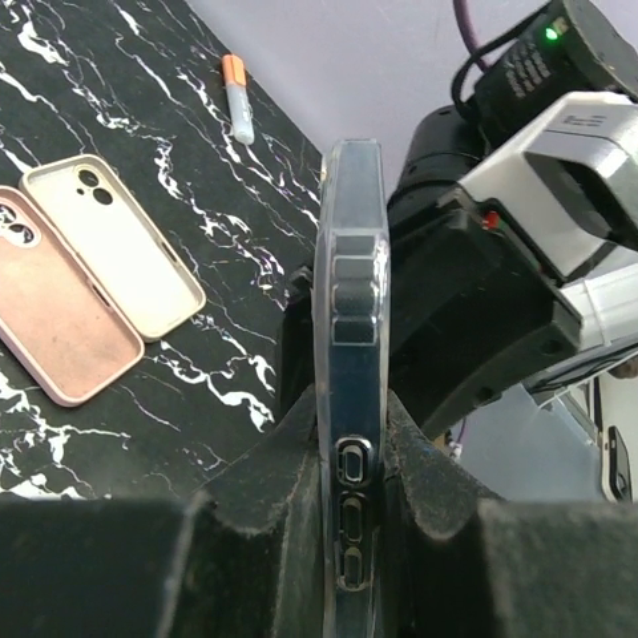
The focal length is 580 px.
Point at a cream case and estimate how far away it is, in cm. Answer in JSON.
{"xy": [116, 245], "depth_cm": 44.5}
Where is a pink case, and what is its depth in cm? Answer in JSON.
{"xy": [27, 297], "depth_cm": 37.6}
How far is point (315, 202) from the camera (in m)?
0.677
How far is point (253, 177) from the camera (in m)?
0.610
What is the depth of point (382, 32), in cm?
66.3
